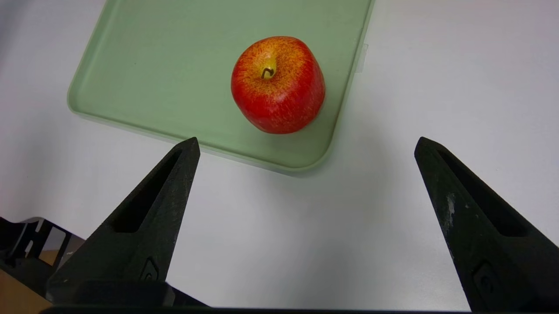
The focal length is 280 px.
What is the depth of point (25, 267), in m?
0.510
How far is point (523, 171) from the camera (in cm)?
20.9
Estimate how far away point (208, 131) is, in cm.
30.9
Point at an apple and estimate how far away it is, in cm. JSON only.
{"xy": [278, 87], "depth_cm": 21.1}
